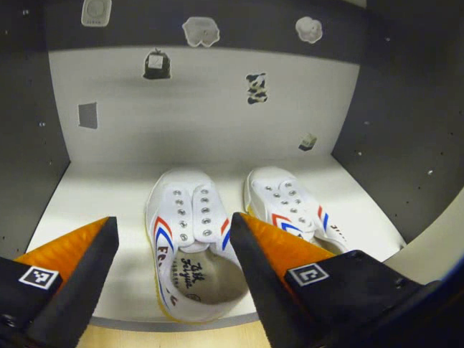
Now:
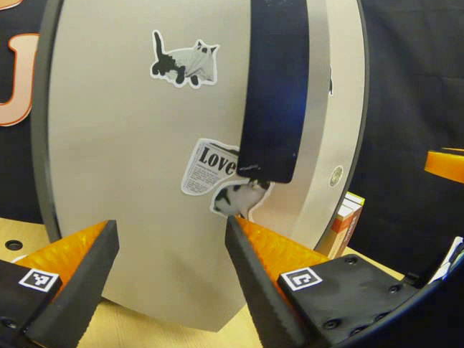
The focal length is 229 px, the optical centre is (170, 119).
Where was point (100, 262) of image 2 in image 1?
on the gripper
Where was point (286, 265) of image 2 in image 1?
on the gripper
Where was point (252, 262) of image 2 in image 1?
on the gripper
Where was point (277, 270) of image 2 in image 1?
on the gripper
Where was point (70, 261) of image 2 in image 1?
on the gripper
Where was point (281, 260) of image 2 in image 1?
on the gripper
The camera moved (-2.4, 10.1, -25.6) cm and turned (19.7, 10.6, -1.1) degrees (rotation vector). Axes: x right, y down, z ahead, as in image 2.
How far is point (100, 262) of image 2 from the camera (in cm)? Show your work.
Match in image 1: it moves with the camera, so can't triangulate
Depth ~ 9.6 cm
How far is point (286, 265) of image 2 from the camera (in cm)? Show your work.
Match in image 1: it moves with the camera, so can't triangulate
Depth ~ 7.5 cm
